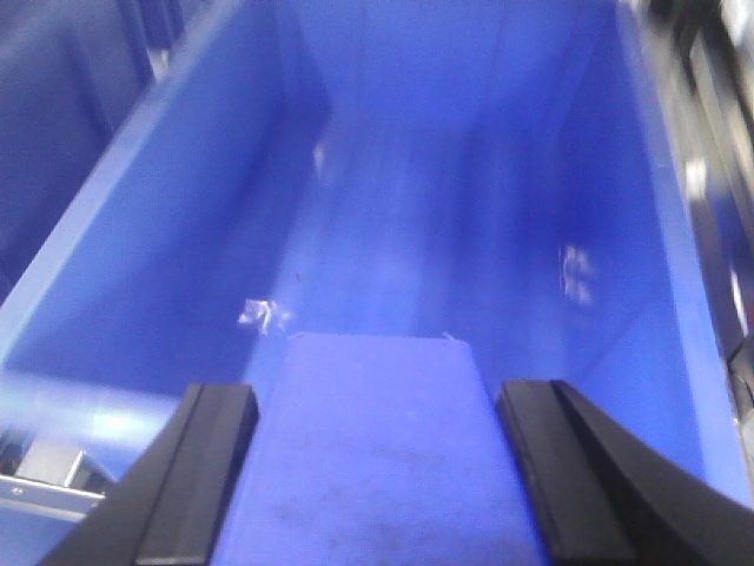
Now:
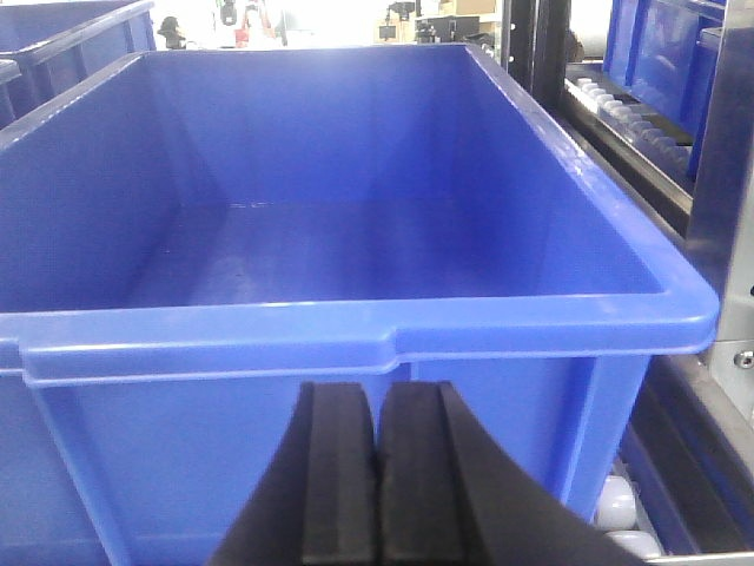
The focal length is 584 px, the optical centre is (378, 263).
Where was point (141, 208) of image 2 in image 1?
[253, 122]
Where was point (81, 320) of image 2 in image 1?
hidden
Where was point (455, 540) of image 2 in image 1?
on the gripper
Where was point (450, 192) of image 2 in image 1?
[557, 137]
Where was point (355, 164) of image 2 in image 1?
[466, 91]
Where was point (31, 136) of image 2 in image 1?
[169, 109]
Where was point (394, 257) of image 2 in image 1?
[483, 215]
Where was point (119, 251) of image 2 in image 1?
[232, 178]
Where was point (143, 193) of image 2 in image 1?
[254, 107]
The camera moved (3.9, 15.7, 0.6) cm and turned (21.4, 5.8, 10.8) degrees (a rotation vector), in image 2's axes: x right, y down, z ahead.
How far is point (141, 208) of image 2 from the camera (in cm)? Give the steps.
In image 1: (253, 122)
Lens distortion: small
With the camera's turn undone = (253, 122) rotated by (-21.4, -5.8, -10.8) degrees = (187, 373)
Disparity in y = 373 - 208 = 165 px
Pixels from centre = 373 - 263 = 110 px
Depth = (focal length * move down - pixels from centre * move ahead) / disparity = (584 * 15.7 - 110 * 0.6) / 165 = (9168.8 - 66) / 165 = 9102.8 / 165 = 55.2 cm
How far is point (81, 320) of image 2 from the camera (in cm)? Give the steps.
In image 1: hidden, so can't triangulate
Estimated depth ≈ 20.2 cm
